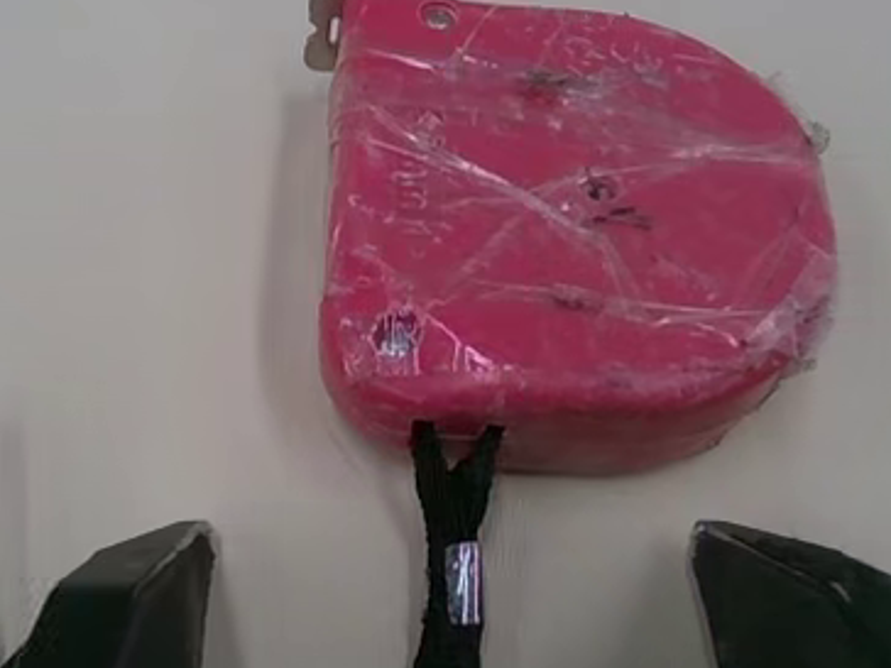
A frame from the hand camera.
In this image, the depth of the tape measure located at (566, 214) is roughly 10.4 cm.
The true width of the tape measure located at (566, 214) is 5.5 cm.
